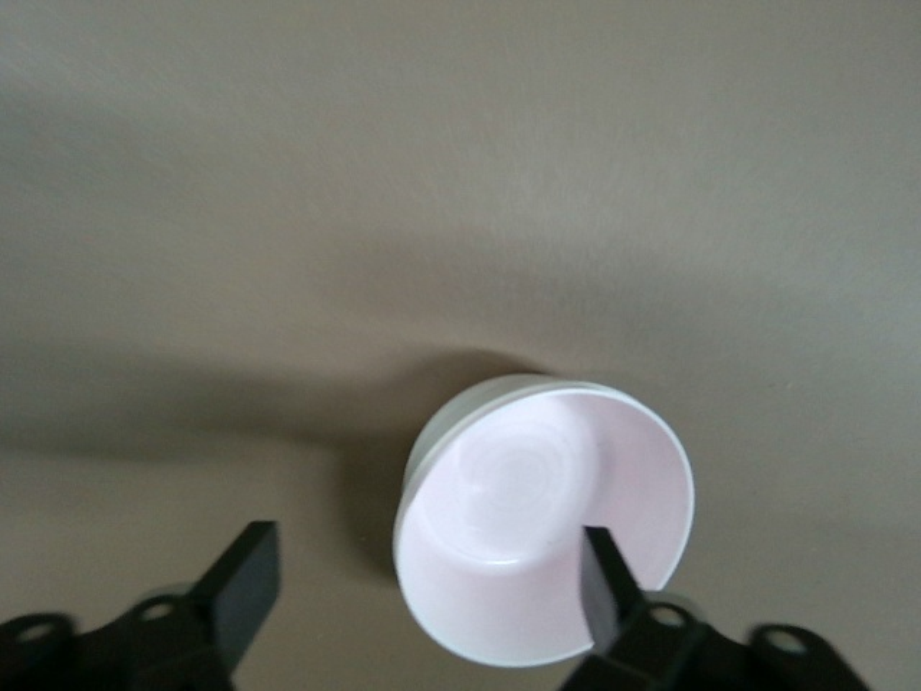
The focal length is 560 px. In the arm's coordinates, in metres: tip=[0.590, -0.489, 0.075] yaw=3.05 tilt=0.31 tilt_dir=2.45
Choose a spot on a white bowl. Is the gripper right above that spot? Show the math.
White bowl: at (432, 439)
Where the gripper would land: (402, 480)
Error right in the image ~ 0.010 m
Error up in the image ~ 0.019 m
Image right, in the arm's axes = (cos(yaw), sin(yaw)) = (cos(3.05), sin(3.05)) = (-0.996, 0.091)
Image up, in the arm's axes = (-sin(yaw), cos(yaw)) = (-0.091, -0.996)
Move = error right * image right + error up * image up = 0.010 * (-0.996, 0.091) + 0.019 * (-0.091, -0.996) = (-0.012, -0.018) m
New position = tip + move = (0.590, -0.489) + (-0.012, -0.018) = (0.578, -0.507) m
Length of the move = sqrt((-0.012)**2 + (-0.018)**2) = 0.022 m
Lined up (within 0.02 m)? 0.022 >= 0.02, so no
